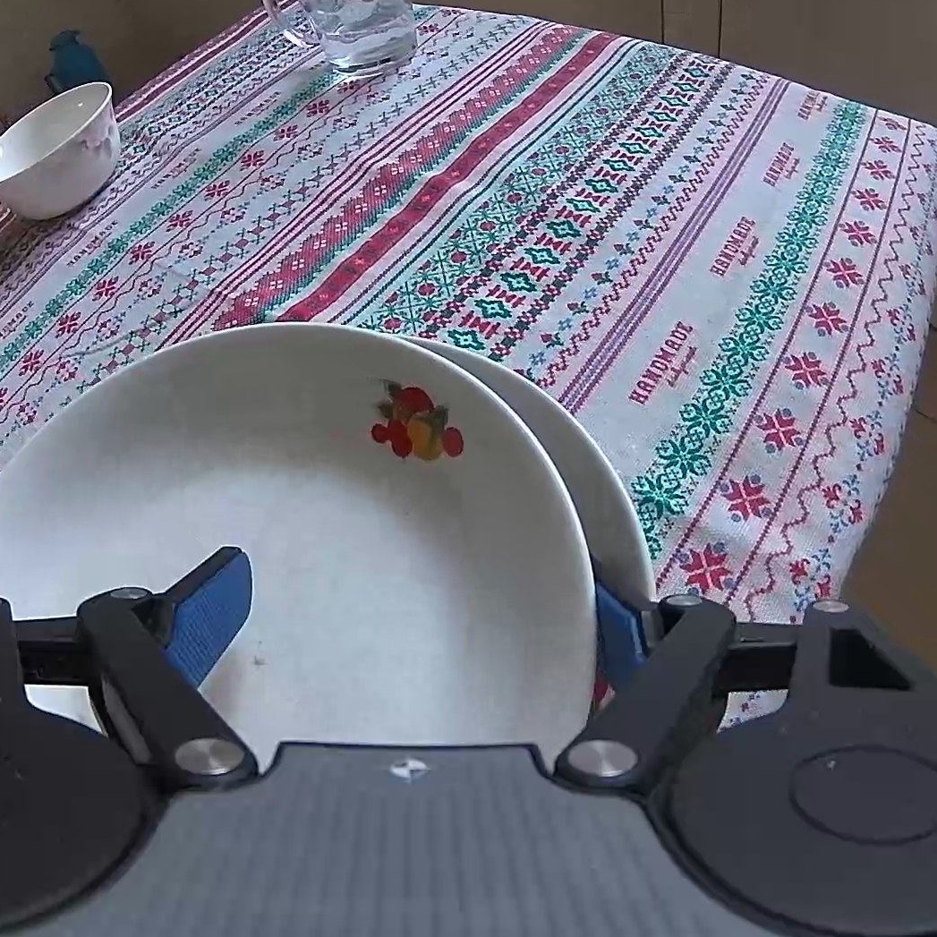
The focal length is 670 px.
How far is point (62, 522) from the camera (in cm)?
17.0
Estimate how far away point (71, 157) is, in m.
0.350
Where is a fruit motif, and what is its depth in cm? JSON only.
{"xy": [413, 423], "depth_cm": 16.5}
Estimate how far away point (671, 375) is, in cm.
22.1
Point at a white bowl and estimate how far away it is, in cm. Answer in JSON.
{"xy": [55, 157], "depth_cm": 34.0}
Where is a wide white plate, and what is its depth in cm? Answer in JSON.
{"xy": [422, 598], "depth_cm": 15.2}
